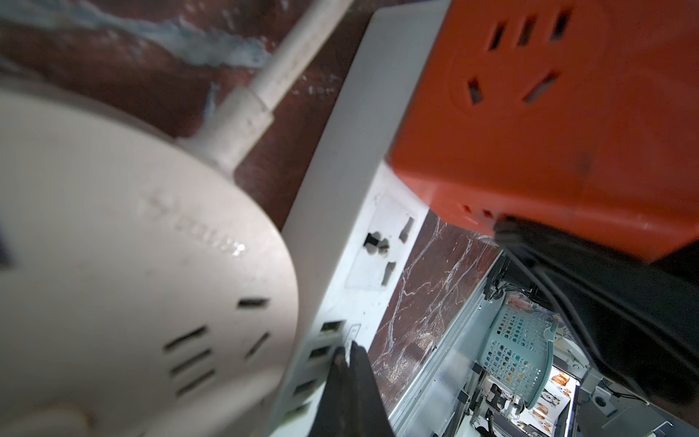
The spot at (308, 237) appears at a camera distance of 84 mm.
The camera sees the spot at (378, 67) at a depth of 83 mm.
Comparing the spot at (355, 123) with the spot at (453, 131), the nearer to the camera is the spot at (453, 131).
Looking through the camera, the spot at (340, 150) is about 84 mm away.
